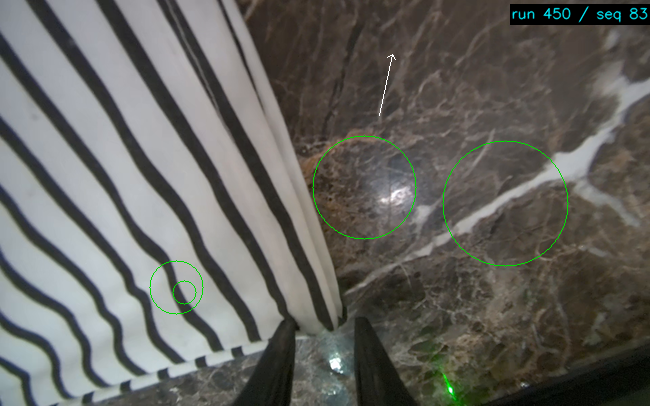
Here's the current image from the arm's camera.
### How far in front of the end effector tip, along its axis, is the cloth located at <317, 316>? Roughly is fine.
9 millimeters

